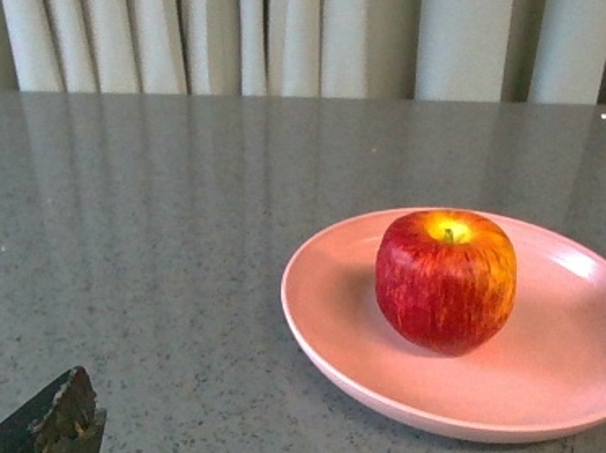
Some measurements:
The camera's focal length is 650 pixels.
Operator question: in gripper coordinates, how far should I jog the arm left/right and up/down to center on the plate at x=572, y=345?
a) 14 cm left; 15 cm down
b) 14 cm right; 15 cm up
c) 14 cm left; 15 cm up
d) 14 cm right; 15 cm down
d
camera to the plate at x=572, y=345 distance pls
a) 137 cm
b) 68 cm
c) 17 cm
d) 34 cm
d
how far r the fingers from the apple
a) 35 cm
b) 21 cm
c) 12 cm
b
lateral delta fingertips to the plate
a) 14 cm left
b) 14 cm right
b
